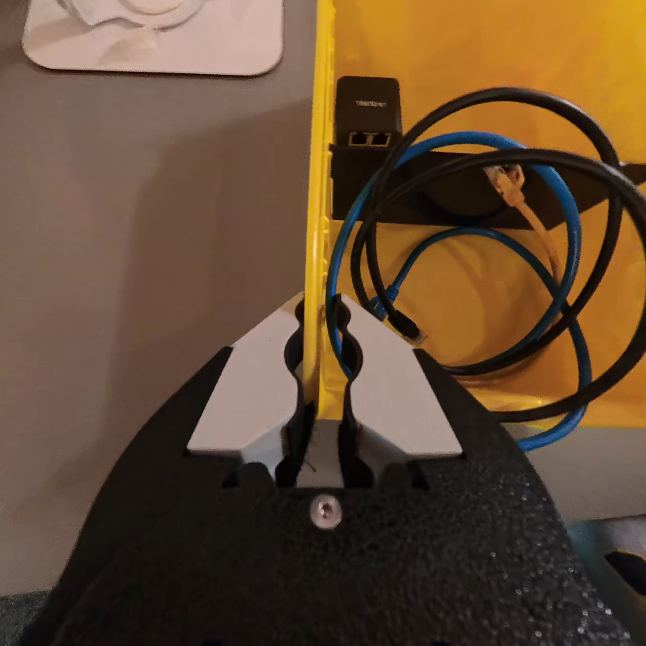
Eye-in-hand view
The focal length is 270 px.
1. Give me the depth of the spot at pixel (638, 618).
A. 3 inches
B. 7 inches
B. 7 inches
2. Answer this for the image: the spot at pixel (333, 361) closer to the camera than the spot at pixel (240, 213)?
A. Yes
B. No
A. Yes
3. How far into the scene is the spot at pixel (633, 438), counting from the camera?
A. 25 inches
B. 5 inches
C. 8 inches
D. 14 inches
C. 8 inches
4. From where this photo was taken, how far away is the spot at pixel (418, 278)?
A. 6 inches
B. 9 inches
B. 9 inches
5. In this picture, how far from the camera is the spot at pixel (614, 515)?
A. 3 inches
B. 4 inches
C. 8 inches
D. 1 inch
C. 8 inches
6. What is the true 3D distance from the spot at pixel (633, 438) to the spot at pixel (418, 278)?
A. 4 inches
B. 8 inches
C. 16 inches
B. 8 inches
